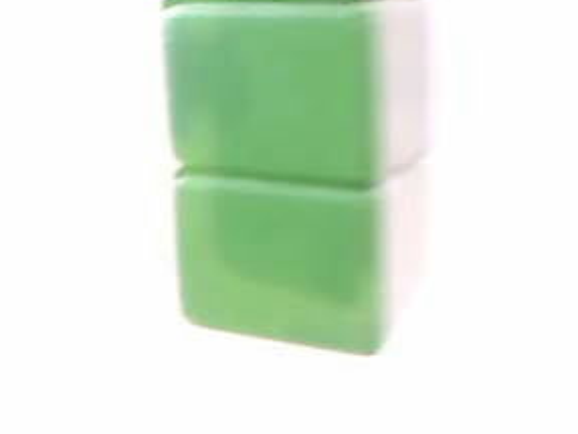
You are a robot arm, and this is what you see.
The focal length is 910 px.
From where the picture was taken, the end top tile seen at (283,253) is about 0.17 m away.
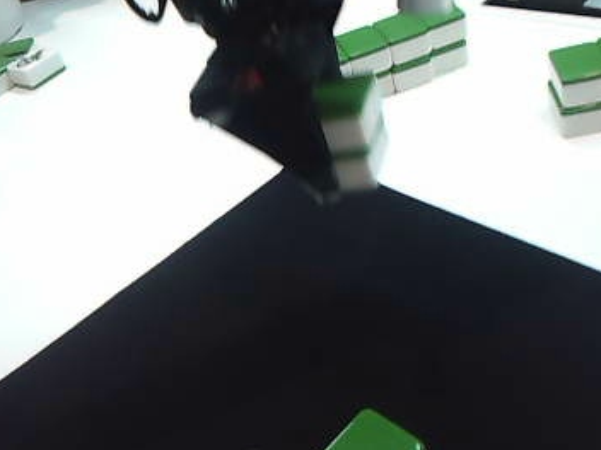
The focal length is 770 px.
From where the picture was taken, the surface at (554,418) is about 0.35 m away.
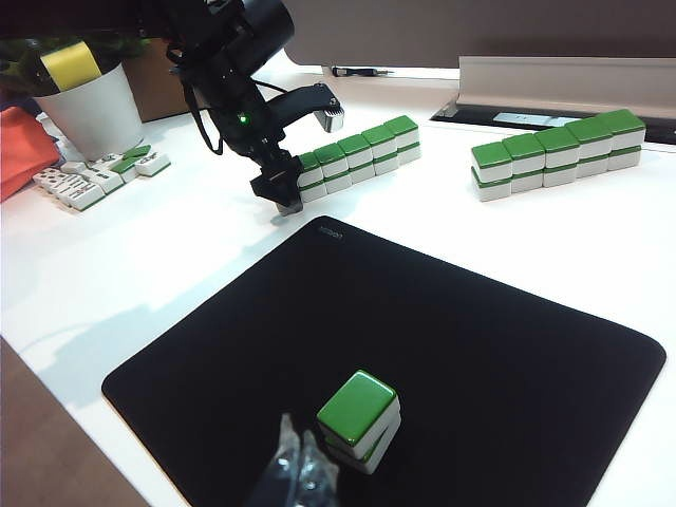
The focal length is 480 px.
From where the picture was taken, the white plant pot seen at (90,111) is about 0.81 m away.
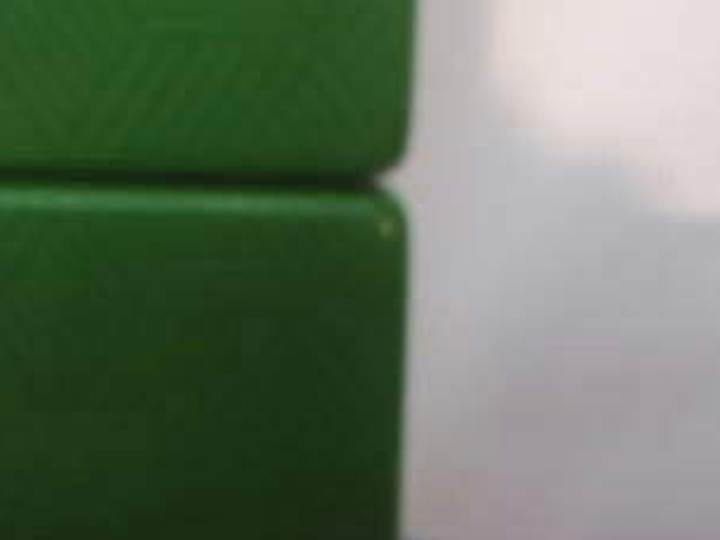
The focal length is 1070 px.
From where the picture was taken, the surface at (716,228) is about 0.12 m away.
